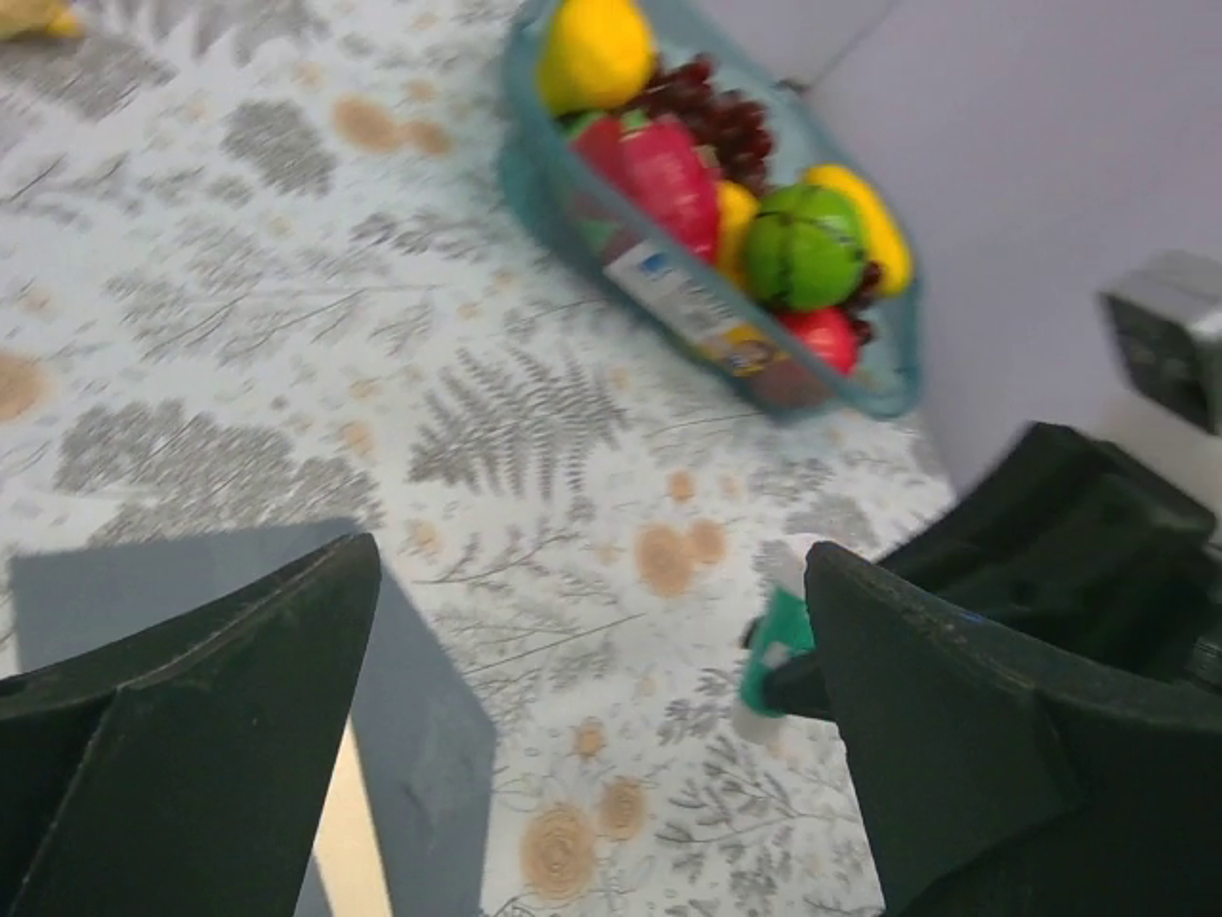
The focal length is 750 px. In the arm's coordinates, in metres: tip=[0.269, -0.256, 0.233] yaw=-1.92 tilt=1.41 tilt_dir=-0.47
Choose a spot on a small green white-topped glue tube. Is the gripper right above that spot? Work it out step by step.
Small green white-topped glue tube: at (783, 635)
Spot straight below the gripper: (279, 709)
Error right in the image ≈ 0.100 m
Error up in the image ≈ 0.009 m
Image right, in the arm's axes = (cos(yaw), sin(yaw)) = (cos(-1.92), sin(-1.92)) = (-0.342, -0.940)
Image up, in the arm's axes = (-sin(yaw), cos(yaw)) = (0.940, -0.342)
Move = error right × image right + error up × image up = 0.100 × (-0.342, -0.940) + 0.009 × (0.940, -0.342) = (-0.026, -0.097) m
Goal = tip + move = (0.269, -0.256) + (-0.026, -0.097) = (0.243, -0.353) m
Distance to move = √((-0.026)² + (-0.097)²) = 0.100 m
Lined up (within 0.02 m)? 0.100 ≥ 0.02, so no
